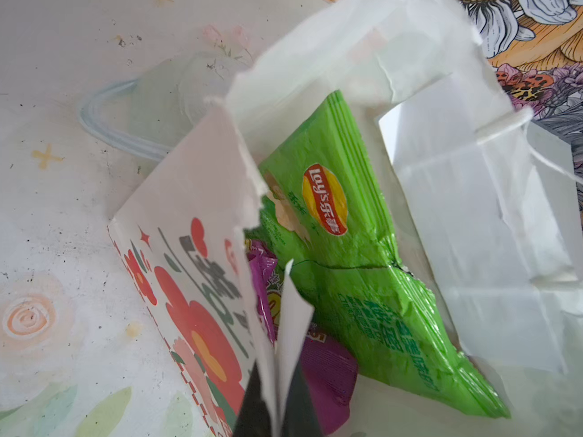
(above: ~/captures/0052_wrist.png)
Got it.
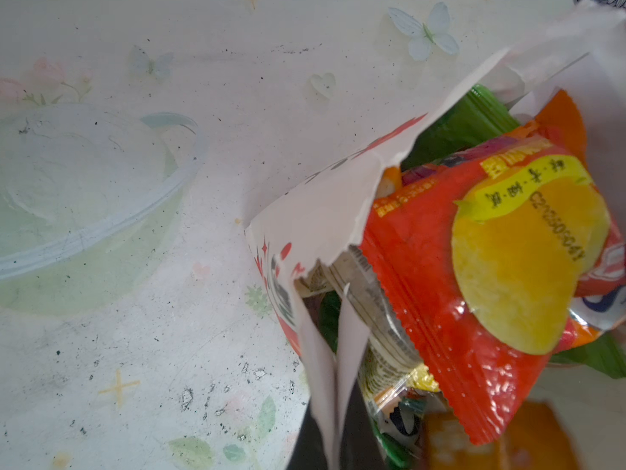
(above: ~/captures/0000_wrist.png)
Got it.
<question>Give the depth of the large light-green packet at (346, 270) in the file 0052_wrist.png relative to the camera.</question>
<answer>approximately 18.5 centimeters</answer>
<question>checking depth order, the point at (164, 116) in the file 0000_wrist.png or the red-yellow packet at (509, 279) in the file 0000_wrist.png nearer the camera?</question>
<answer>the red-yellow packet at (509, 279) in the file 0000_wrist.png</answer>
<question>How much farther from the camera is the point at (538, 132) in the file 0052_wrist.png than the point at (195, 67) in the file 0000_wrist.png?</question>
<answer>33.9 centimeters</answer>
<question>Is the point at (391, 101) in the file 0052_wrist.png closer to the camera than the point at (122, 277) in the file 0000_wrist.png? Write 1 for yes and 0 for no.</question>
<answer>1</answer>
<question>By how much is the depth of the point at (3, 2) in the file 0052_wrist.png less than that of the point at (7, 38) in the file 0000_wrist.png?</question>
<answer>4.3 centimeters</answer>
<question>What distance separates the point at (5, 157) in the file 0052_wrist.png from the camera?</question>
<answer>approximately 25.3 centimeters</answer>
